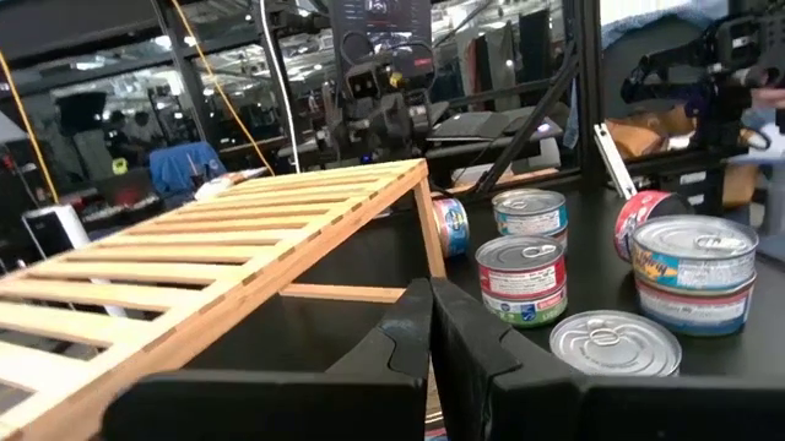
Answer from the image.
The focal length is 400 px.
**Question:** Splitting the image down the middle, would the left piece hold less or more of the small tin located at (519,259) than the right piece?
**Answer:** less

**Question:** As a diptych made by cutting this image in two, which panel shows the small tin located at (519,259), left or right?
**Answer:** right

